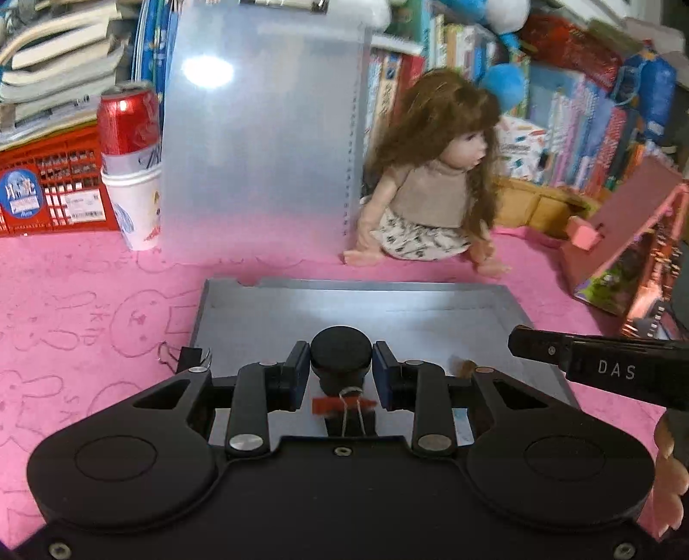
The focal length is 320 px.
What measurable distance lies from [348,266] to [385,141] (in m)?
0.146

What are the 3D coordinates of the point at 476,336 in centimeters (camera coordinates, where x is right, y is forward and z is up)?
(13.2, 29.3, -6.4)

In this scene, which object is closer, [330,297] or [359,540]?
[359,540]

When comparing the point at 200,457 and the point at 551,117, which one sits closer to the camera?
the point at 200,457

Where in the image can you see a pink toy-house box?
[625,250]

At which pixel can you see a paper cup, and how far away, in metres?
(129, 172), 0.252 metres

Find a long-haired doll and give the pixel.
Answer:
(435, 190)

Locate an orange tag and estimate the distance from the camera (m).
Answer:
(340, 404), 0.205 m

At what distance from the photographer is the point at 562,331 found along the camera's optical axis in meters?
0.325

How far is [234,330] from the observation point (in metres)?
0.251

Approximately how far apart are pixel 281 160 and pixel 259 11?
178mm

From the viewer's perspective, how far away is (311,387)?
227mm

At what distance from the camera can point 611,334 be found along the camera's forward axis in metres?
0.333

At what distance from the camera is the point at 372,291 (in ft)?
0.941

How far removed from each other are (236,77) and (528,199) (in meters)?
0.475

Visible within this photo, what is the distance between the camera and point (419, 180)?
352mm

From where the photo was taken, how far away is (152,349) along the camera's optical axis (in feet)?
0.739

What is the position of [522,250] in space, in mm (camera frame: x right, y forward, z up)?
(291, 461, 33)

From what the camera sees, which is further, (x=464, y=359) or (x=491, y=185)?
(x=491, y=185)

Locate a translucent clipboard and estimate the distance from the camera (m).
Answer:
(263,142), 0.312 m

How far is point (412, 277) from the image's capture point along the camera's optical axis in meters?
0.356

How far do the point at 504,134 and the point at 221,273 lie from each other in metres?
0.428

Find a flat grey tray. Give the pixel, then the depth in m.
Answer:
(345, 302), 0.285 m
